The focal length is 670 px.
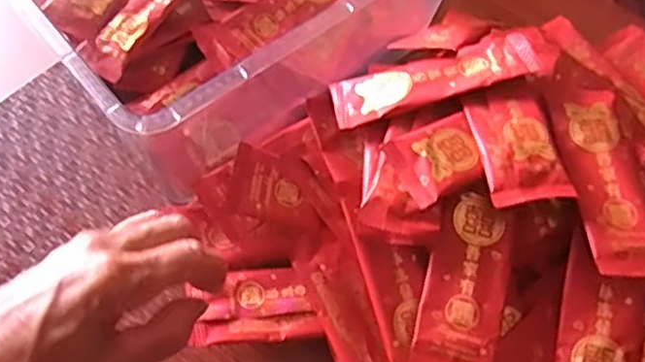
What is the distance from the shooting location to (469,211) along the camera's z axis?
422 millimetres

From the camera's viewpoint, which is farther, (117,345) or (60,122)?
(60,122)

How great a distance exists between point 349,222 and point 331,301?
51 millimetres

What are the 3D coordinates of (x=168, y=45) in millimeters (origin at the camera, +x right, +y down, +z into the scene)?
(-120, -106, 509)

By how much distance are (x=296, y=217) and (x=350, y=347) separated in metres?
0.088

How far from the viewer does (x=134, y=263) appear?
0.293 meters

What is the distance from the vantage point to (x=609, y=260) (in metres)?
0.387

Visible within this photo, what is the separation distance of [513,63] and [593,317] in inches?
6.51

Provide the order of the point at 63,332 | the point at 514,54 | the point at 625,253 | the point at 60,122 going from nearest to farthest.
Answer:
the point at 63,332, the point at 625,253, the point at 514,54, the point at 60,122

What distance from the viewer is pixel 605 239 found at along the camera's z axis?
394mm

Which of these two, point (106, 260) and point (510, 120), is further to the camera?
point (510, 120)

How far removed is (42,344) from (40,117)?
275 millimetres

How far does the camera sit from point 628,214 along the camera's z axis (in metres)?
0.407

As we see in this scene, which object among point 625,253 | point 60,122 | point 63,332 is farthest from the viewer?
point 60,122

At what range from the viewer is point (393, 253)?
0.423 metres

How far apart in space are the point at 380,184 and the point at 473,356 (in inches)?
4.44

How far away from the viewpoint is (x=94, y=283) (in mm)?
282

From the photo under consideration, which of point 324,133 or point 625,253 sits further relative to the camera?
point 324,133

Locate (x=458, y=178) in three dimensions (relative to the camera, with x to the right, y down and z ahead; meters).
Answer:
(0.082, -0.002, 0.409)

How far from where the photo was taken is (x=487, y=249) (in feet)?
1.356

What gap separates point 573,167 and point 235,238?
0.714ft

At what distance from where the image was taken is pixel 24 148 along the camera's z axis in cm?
48.6

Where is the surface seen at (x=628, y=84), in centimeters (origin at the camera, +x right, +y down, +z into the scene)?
(24.2, -7.7, 53.8)
